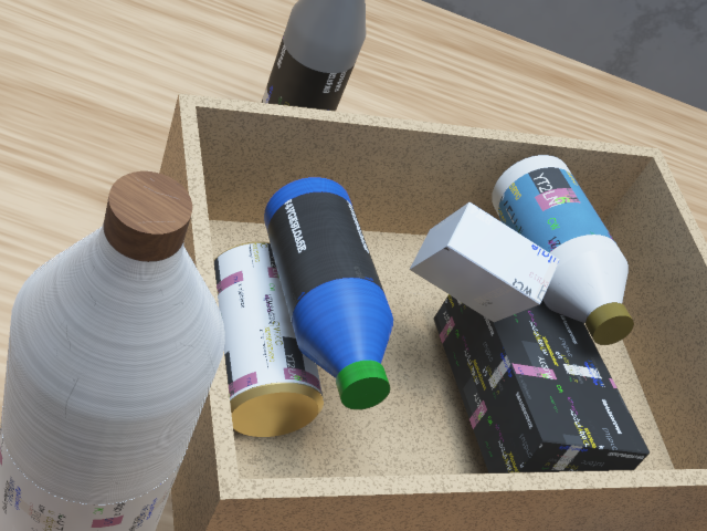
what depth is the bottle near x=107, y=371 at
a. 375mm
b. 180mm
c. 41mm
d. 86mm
a. 375mm

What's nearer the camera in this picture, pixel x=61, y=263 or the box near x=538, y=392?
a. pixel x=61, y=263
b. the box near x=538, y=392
a. pixel x=61, y=263

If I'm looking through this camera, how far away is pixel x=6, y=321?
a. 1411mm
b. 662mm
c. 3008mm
b. 662mm

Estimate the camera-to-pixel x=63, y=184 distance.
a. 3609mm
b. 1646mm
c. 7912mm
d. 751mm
d. 751mm

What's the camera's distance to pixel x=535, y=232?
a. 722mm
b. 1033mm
a. 722mm

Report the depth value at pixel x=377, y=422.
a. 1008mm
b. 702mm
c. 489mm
b. 702mm

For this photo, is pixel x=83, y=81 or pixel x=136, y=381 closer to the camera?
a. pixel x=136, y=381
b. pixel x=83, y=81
a. pixel x=136, y=381

